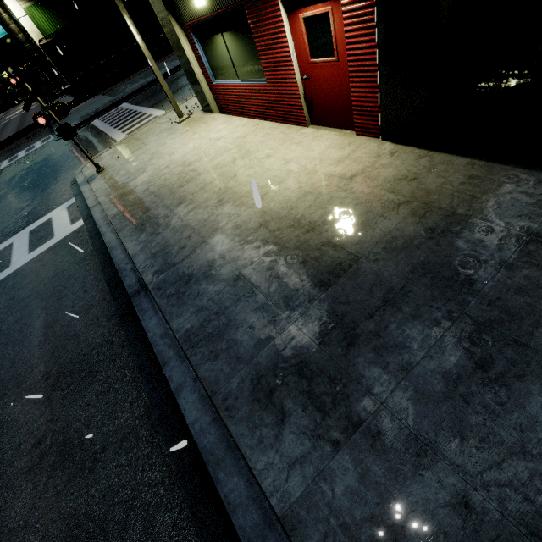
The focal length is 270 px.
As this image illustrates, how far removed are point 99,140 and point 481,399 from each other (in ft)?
61.3

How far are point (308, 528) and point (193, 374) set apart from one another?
6.04 ft

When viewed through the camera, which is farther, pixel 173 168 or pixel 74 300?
pixel 173 168

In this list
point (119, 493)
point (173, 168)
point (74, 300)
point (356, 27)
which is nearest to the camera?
point (119, 493)

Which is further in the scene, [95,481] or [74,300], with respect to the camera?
[74,300]

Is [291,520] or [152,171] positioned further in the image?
[152,171]

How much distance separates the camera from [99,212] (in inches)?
293

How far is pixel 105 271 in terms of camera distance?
19.2ft

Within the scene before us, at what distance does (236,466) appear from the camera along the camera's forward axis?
2.49 meters

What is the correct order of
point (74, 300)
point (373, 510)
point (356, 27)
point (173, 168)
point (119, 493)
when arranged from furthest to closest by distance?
point (173, 168) > point (74, 300) > point (356, 27) > point (119, 493) > point (373, 510)

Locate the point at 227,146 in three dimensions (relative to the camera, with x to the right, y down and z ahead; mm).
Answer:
(-1206, -3453, 7492)

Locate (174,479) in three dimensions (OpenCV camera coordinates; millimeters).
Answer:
(-1016, 2206, 2863)

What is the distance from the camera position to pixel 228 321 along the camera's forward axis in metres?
3.62

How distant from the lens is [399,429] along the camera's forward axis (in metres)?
2.29

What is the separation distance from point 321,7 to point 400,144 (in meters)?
2.71

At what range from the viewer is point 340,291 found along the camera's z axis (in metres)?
3.33

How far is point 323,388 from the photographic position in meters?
2.69

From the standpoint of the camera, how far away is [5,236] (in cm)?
976

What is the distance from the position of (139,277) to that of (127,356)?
1402mm

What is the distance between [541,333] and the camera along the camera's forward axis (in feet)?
7.80

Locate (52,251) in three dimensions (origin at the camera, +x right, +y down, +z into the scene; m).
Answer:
(-6.11, -0.56, 7.59)

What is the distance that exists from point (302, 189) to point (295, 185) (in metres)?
0.25

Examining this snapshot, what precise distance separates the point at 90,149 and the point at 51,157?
4.24 meters
